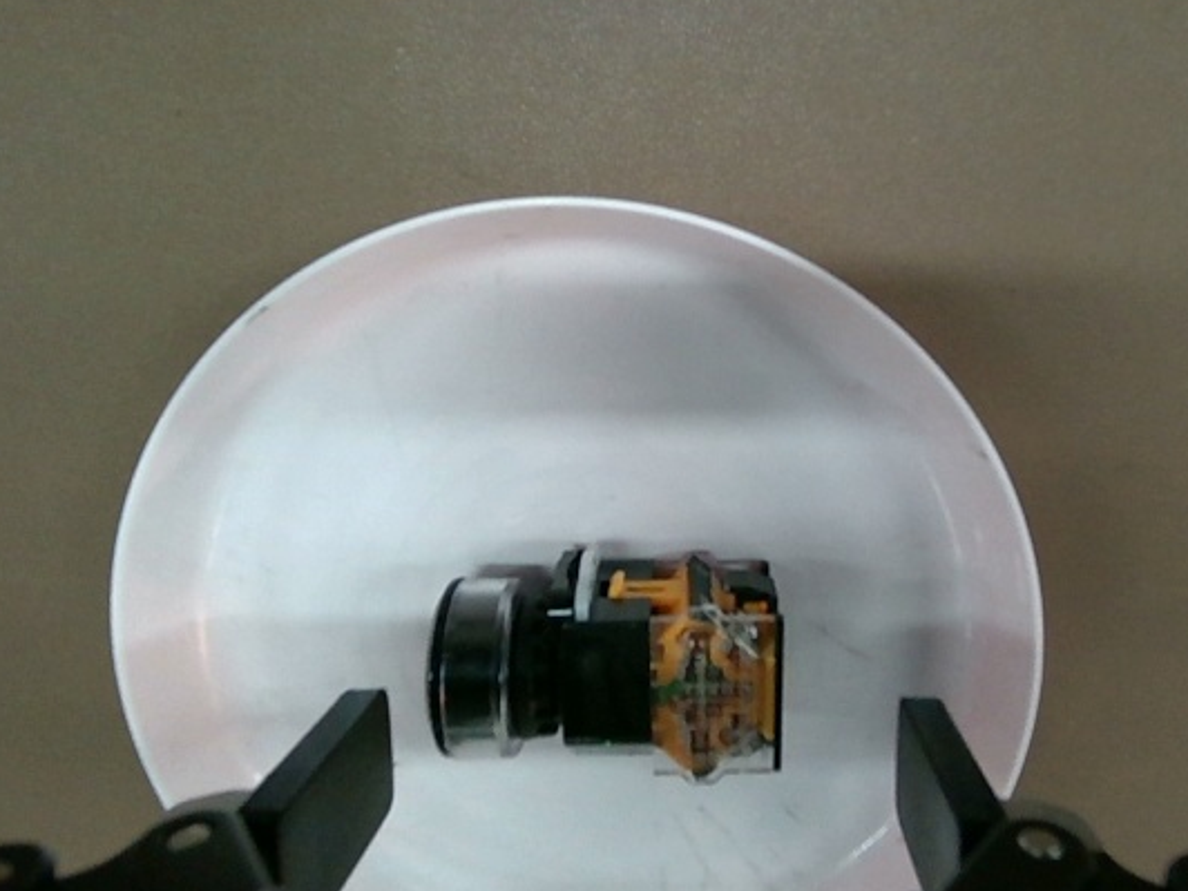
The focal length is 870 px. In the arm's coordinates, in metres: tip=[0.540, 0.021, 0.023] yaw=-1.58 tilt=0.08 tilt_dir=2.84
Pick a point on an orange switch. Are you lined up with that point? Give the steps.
Orange switch: pixel (615, 666)
Spot straight below the gripper: (651, 717)
Offset right in the picture ≈ -0.007 m
Offset up in the picture ≈ 0.012 m
Picture right, in the arm's axes = (cos(yaw), sin(yaw)) = (cos(-1.58), sin(-1.58)) = (-0.009, -1.000)
Picture up, in the arm's axes = (-sin(yaw), cos(yaw)) = (1.000, -0.009)
Move = offset right × picture right + offset up × picture up = -0.007 × (-0.009, -1.000) + 0.012 × (1.000, -0.009) = (0.012, 0.007) m
Goal = tip + move = (0.540, 0.021) + (0.012, 0.007) = (0.552, 0.028) m
Length of the move = √(0.012² + 0.007²) = 0.014 m
Lined up (within 0.02 m)? 0.014 < 0.02, so yes
